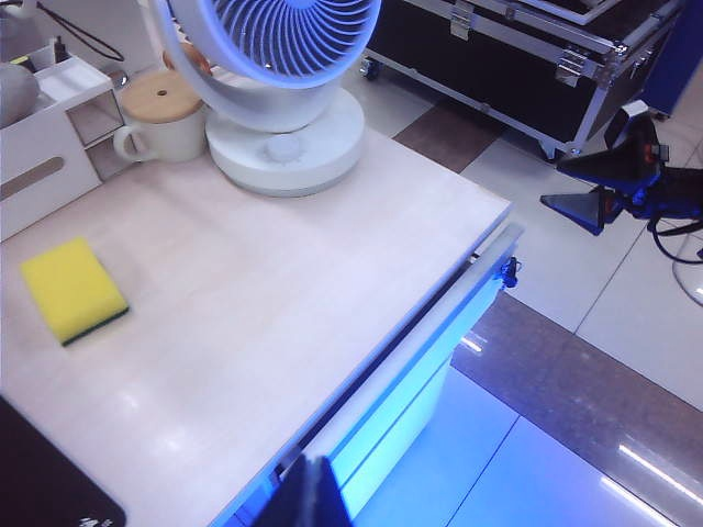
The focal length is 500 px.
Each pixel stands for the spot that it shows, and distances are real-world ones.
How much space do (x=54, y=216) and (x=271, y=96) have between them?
296mm

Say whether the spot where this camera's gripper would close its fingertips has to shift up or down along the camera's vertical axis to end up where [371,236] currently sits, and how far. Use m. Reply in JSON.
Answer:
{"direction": "up", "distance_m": 0.072}

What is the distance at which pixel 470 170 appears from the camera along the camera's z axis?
6.017 feet

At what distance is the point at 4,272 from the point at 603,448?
1.273 m

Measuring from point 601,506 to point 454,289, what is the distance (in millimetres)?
901

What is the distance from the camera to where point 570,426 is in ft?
4.128

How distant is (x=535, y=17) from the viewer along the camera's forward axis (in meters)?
1.543

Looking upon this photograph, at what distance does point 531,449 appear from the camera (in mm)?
1219

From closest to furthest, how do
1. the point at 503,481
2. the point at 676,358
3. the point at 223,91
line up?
1. the point at 223,91
2. the point at 503,481
3. the point at 676,358

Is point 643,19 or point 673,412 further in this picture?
point 643,19

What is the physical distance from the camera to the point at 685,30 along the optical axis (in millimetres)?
1763

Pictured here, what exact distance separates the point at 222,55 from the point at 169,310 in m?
0.259

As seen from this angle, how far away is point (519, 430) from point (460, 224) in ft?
2.733

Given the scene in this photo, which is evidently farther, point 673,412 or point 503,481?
point 673,412

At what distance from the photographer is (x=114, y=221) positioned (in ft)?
1.952

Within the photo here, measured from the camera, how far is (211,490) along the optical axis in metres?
0.414

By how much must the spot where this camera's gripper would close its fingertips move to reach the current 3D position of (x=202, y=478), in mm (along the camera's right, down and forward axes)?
(-123, 141, 325)

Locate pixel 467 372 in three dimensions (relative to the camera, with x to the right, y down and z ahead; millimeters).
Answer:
(286, 290, 1340)

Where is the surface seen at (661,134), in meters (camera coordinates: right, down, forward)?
(1.204, -0.523, 2.007)

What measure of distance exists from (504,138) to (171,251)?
166.3cm

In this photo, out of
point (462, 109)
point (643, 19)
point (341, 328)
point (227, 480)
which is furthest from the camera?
point (462, 109)

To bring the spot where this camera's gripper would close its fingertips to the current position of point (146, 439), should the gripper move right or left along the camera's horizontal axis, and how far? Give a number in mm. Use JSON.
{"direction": "left", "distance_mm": 178}

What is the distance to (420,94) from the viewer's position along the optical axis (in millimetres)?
2113

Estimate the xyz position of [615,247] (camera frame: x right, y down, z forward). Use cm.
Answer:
(83.1, -5.7, 163.6)

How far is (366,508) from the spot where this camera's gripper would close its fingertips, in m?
1.153

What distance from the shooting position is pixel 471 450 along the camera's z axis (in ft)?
3.979

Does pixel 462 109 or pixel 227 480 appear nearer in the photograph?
pixel 227 480
